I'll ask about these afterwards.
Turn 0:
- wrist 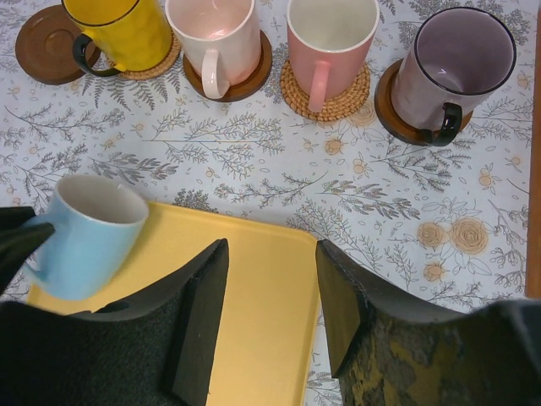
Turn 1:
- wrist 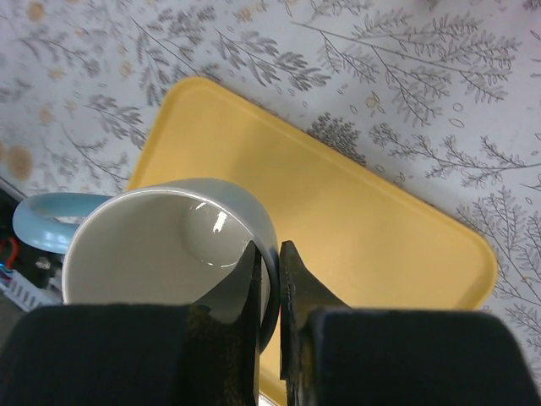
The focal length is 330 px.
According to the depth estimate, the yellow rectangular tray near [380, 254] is 27 centimetres from the camera.
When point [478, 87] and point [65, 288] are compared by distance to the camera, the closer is point [65, 288].
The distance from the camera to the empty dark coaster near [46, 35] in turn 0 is 42 centimetres.
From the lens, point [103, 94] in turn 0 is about 41 centimetres away.
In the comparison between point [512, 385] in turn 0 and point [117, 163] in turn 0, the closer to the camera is point [512, 385] in turn 0.
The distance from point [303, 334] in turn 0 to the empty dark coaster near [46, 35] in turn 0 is 48 centimetres.
